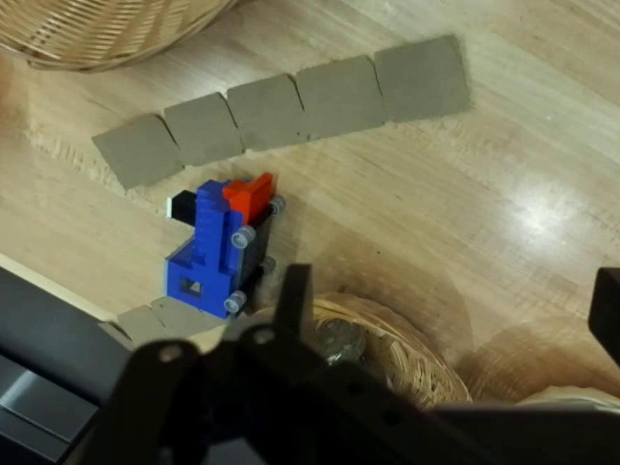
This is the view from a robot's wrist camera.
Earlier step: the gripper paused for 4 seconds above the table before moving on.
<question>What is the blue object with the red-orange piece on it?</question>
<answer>It is a toy built from plastic bricks.</answer>
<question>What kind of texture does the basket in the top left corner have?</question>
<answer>A woven wicker texture</answer>
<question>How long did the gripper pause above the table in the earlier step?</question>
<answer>The gripper paused for 4 seconds.</answer>
<question>Measure the straight-line distance from the cardboard strip at column 270, row 113 to the spot at pixel column 441, row 223. Tell me briefly.</question>
<answer>About 13.4 cm, straight-line.</answer>
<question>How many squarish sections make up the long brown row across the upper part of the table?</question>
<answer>Five sections</answer>
